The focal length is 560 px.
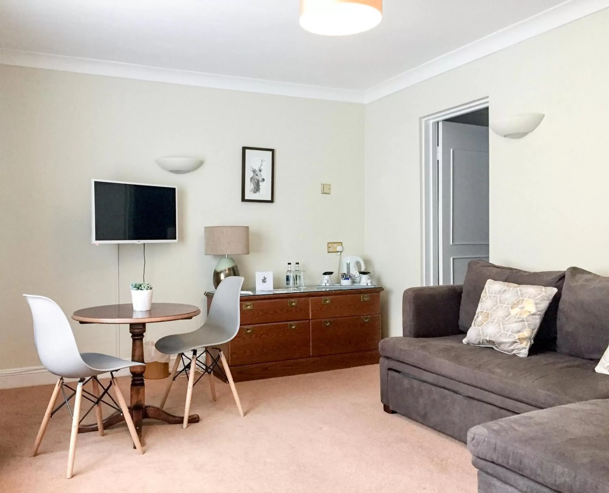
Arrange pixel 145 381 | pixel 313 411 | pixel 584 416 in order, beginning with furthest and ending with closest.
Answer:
pixel 145 381 → pixel 313 411 → pixel 584 416

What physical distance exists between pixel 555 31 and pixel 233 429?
10.3 feet

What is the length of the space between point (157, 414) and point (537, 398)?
6.79 feet

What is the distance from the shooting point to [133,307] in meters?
3.25

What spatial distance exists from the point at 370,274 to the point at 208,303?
1.66 metres

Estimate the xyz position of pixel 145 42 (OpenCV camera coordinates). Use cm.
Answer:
(-112, -145, 395)

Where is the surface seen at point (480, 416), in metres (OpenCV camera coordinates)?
(0.86, 0.83, 2.72)

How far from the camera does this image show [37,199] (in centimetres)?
421

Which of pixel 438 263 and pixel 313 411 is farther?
pixel 438 263

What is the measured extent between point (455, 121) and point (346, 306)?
80.1 inches

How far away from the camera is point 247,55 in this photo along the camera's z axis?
4.25 m

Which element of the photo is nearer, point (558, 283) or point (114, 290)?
point (558, 283)

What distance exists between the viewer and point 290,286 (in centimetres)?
480

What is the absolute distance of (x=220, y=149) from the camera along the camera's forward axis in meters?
4.82

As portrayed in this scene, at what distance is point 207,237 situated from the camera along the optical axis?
177 inches

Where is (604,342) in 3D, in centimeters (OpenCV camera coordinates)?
(145, 47, 271)

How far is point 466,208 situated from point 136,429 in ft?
10.8

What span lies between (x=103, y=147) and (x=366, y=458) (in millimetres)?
3111

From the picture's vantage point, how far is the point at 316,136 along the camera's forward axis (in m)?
5.21

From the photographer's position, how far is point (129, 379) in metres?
4.41

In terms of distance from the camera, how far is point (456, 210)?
4.85 m

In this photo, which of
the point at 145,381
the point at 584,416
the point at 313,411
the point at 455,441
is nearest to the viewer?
the point at 584,416

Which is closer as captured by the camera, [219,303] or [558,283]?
[558,283]
